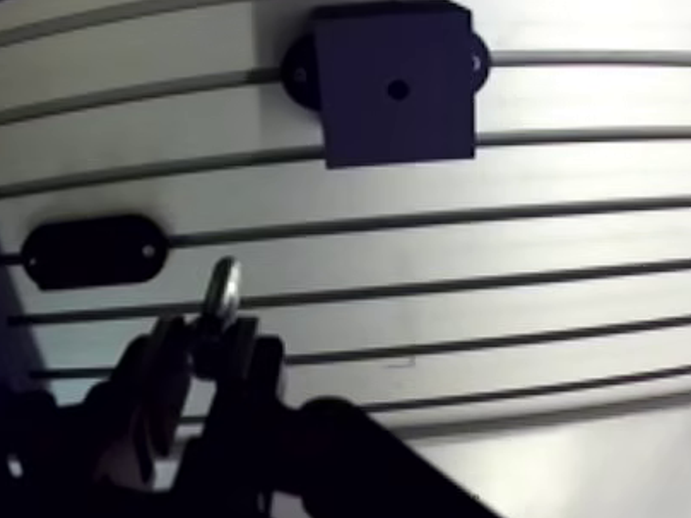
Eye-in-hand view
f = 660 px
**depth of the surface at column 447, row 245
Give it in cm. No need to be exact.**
42 cm

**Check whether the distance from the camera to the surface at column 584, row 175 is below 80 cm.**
Yes

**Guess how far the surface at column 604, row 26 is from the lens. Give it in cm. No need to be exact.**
36 cm

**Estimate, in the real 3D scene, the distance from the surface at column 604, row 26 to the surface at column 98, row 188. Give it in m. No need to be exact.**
0.33 m

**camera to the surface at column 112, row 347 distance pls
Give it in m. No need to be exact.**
0.45 m

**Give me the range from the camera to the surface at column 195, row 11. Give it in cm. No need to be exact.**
35 cm

